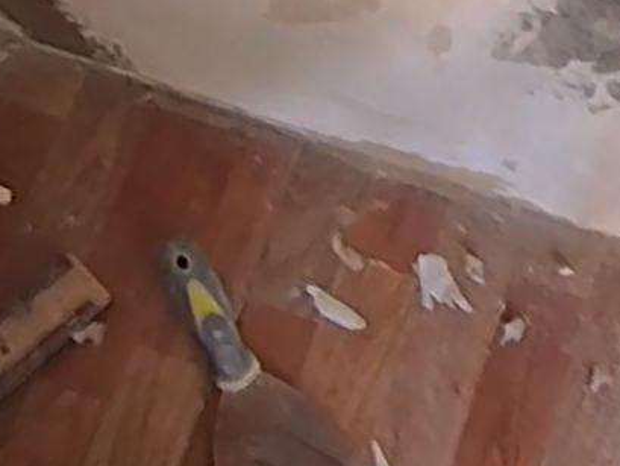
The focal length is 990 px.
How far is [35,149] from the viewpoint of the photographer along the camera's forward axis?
0.739 meters

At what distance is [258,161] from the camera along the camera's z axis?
0.728 metres

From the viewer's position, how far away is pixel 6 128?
74.7cm

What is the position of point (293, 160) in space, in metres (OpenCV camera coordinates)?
(-0.012, -0.053, 0.731)

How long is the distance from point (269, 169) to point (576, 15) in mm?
303

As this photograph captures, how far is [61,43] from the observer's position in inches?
28.91

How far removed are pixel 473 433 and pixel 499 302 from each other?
9.3 centimetres

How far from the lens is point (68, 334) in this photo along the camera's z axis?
2.255ft

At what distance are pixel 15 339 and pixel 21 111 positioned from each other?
0.179 m

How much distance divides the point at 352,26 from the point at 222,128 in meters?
0.194

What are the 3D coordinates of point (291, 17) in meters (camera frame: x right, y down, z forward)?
(-0.010, -0.126, 0.587)

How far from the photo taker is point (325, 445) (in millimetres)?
665

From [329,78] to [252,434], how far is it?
0.791 ft

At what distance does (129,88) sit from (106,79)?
0.018 metres

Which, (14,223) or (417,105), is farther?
(14,223)

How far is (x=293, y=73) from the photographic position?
0.659m

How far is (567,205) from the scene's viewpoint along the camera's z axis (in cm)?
70.7

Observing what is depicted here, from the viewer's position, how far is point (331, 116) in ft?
2.255

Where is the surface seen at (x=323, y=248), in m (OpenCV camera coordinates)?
(0.010, 0.011, 0.706)

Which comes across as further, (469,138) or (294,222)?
(294,222)
